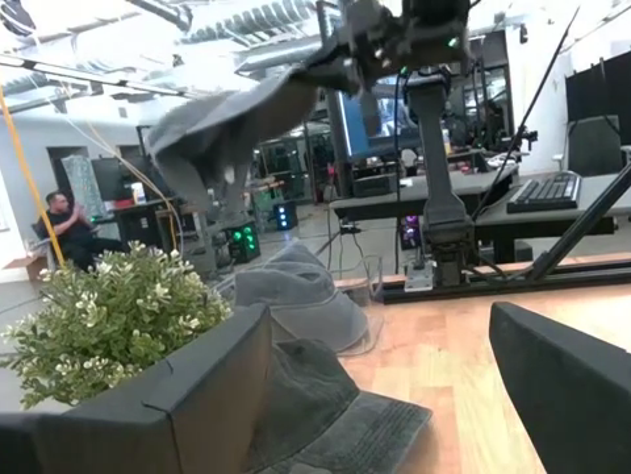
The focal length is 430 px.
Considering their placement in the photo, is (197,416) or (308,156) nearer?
(197,416)

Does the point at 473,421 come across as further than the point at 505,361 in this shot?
Yes

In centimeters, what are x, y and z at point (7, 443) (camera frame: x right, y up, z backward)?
(-2.6, -1.7, -3.6)

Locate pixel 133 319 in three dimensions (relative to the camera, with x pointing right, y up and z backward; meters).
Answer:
(-0.160, -0.072, -0.380)

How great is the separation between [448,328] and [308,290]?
0.223 meters

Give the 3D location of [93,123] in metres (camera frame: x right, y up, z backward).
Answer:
(-2.619, 1.347, -5.164)

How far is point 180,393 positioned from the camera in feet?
0.210

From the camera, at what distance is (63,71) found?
4.720 metres

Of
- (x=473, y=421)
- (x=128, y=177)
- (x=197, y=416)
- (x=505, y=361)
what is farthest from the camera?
(x=128, y=177)

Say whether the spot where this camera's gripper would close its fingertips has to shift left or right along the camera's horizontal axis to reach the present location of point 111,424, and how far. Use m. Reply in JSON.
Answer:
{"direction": "left", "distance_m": 0.038}

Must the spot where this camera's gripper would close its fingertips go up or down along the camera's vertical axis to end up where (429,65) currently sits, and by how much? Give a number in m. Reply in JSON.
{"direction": "up", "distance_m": 0.224}

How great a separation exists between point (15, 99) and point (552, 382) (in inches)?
243.41

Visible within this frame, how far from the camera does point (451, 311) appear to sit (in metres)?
0.697

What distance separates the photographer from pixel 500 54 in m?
4.117

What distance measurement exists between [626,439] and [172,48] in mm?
5558

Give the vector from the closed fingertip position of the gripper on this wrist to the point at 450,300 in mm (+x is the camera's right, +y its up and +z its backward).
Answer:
(222, -92, -629)

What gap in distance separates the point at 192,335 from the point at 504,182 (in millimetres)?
1174

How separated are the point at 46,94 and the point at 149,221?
2069 millimetres

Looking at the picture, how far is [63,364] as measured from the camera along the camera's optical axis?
0.363m

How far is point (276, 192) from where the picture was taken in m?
4.812

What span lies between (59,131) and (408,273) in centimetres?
546.8

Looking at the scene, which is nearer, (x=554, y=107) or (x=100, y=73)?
(x=554, y=107)

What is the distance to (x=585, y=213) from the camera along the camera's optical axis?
0.696 m

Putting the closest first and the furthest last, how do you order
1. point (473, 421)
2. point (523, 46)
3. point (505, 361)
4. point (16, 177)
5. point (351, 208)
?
point (505, 361), point (473, 421), point (351, 208), point (523, 46), point (16, 177)

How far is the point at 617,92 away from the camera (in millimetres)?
3529

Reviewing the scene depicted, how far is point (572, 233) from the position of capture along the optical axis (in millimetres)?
697

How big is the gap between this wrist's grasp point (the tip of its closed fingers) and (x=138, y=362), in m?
0.323
